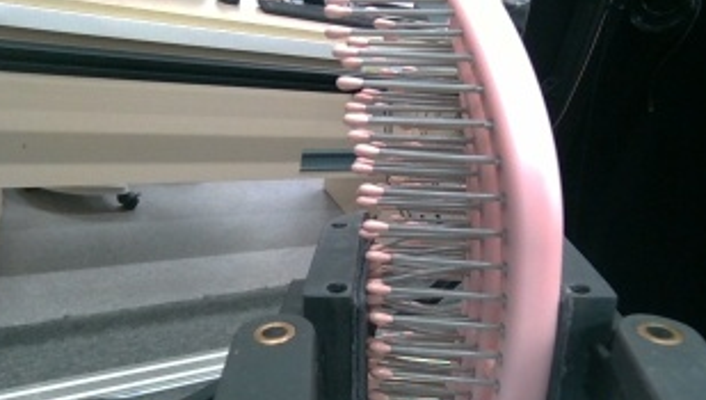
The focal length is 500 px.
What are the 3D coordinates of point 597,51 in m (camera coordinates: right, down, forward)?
(0.595, -0.361, 1.186)

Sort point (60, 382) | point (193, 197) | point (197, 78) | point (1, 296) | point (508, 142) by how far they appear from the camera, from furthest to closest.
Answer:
point (193, 197) → point (1, 296) → point (60, 382) → point (197, 78) → point (508, 142)

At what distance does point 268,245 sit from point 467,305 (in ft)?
5.489

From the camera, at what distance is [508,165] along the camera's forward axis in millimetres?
78

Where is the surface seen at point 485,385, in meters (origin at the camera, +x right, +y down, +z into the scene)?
(0.022, 0.031, 0.081)

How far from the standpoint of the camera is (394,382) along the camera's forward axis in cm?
8.9

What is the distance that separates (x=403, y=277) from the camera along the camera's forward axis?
3.59 inches

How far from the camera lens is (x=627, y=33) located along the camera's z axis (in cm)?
120.6

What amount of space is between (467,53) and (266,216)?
1.846 metres

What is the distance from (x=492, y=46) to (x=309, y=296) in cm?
5.2

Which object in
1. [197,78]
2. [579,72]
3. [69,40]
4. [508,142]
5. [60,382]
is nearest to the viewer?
[508,142]

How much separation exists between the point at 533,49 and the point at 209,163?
2.863ft

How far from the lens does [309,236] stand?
1.817 metres

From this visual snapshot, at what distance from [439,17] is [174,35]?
3.711 feet

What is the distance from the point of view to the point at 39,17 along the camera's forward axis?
3.255 ft

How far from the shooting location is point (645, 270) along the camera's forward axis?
4.216 ft

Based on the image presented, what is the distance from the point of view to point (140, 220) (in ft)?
5.676

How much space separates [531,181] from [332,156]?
1.418m

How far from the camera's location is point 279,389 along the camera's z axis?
0.206 ft

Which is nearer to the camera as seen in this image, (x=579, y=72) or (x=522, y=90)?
(x=522, y=90)

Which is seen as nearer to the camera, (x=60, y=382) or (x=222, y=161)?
(x=60, y=382)

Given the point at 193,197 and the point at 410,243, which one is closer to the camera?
the point at 410,243

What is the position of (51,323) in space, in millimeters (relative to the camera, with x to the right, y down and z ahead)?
(-749, 309, 1263)
